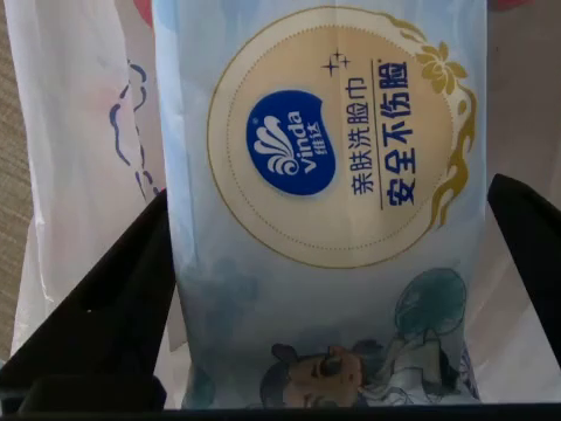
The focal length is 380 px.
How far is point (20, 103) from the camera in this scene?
0.18 meters

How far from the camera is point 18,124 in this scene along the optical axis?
0.18 m

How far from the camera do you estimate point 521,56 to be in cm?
20.0

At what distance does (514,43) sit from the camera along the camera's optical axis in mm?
200

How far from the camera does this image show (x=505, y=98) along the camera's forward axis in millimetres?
201

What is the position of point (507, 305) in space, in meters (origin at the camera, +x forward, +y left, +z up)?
(0.205, -0.127, -0.053)

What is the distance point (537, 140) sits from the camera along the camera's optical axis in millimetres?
203

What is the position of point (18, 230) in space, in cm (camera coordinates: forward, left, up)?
(18.1, 11.7, -0.9)

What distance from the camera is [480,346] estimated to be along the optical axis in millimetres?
209

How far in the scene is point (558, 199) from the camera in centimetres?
20.4

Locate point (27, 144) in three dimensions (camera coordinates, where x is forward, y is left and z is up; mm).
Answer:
(179, 113, 30)

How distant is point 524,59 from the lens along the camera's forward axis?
201mm
